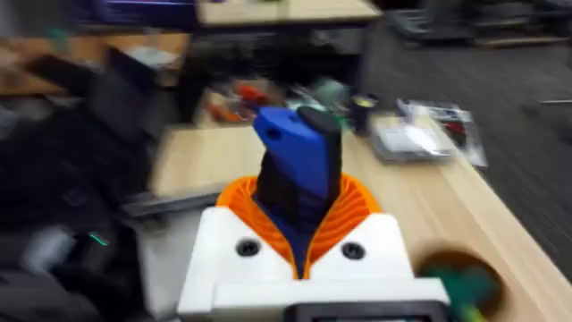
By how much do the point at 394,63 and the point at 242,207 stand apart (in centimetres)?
321.4

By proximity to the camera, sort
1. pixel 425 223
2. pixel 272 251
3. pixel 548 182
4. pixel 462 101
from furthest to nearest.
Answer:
pixel 462 101 → pixel 548 182 → pixel 425 223 → pixel 272 251

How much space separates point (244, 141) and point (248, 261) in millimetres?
723

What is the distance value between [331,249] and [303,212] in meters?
0.041

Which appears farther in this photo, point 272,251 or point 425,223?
point 425,223

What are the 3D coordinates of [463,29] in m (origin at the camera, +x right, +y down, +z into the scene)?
(1.960, -1.428, 3.684)

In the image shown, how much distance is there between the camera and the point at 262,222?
146 millimetres

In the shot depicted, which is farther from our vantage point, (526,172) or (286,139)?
(526,172)

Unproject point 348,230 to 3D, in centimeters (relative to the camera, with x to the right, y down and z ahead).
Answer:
(2.5, 3.2, 14.1)

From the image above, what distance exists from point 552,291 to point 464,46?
3433 millimetres

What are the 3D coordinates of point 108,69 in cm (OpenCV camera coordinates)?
(-47.0, -22.6, 84.7)

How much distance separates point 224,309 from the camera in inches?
4.05

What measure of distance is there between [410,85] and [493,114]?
2.187 feet

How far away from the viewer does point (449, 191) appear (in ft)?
2.365

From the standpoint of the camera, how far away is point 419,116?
89.3 cm

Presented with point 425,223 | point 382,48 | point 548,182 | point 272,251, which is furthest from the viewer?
point 382,48

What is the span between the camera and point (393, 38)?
3507mm

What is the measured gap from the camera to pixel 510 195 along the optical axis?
1.914 m

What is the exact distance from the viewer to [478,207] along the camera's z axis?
0.691 m

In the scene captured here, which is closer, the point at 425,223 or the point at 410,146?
the point at 425,223

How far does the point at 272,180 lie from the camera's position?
0.166 metres

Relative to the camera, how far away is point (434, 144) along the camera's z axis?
0.820m

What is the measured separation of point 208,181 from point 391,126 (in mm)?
486
